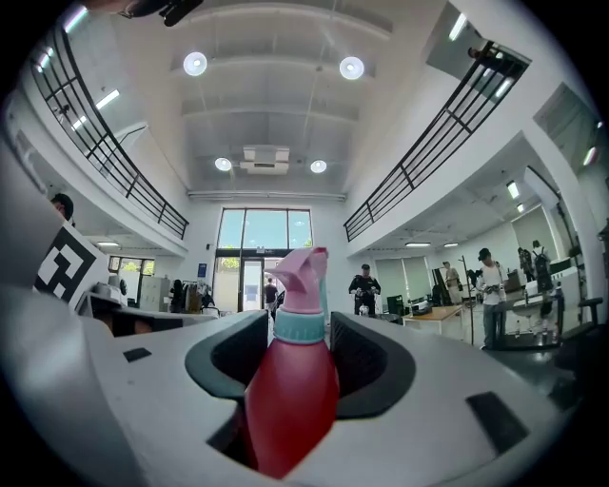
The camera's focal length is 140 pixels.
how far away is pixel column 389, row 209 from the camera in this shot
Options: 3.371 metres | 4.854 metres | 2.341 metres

2.341 metres

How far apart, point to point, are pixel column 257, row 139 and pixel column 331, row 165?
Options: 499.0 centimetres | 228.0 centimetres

228.0 centimetres

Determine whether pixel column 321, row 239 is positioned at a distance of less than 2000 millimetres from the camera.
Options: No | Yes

No

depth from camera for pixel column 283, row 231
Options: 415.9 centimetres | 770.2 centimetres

415.9 centimetres

